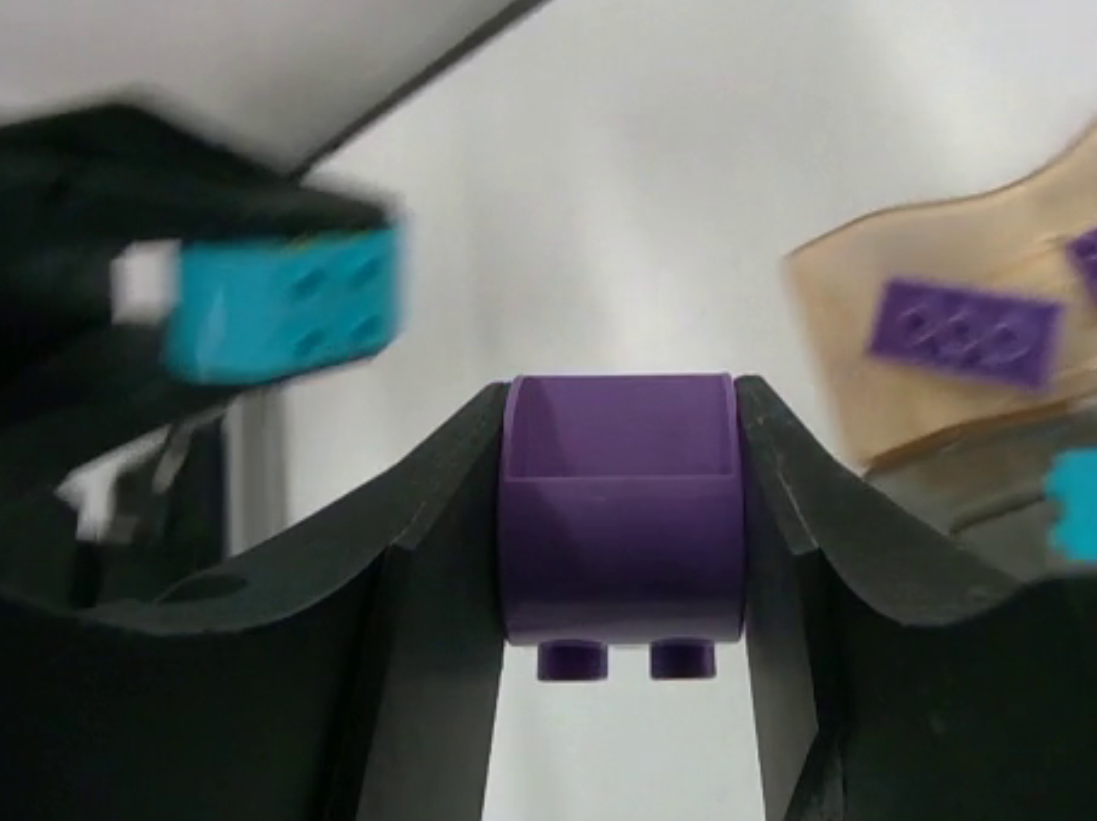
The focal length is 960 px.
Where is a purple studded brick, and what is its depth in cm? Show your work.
Location: (623, 485)
Opposite edges: (622, 379), (622, 642)
Apparent span = 642 − 379 = 263 px
Actual span ≈ 3.4 cm
Distance = focal length × actual span / apparent span = 960 × 3.4 / 263 = 12.4 cm
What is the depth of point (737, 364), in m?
0.396
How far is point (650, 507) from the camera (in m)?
0.119
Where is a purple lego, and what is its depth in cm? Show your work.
Location: (962, 330)
Opposite edges: (877, 317), (1053, 347)
Apparent span = √((1053 − 877)² + (347 − 317)²) = 179 px
Actual span ≈ 6.0 cm
Distance = focal length × actual span / apparent span = 960 × 6.0 / 179 = 32.2 cm
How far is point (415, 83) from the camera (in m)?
0.683
